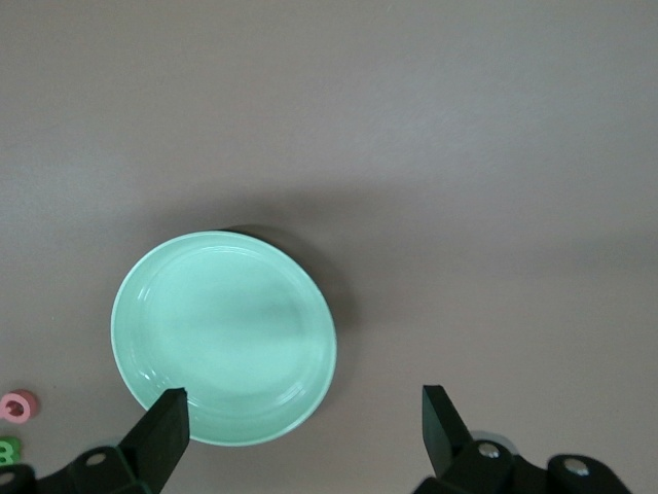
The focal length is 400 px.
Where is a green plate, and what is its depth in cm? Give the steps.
Pixel: (220, 318)
Edges: (128, 275), (321, 399)
Apparent size = √((321 - 128)² + (399 - 275)²) = 229 px
True size ≈ 19.6 cm
Distance = focal length × true size / apparent size = 400 × 19.6 / 229 = 34.2 cm
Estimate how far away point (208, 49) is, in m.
0.32
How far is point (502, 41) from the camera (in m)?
0.30
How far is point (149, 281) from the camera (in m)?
0.35
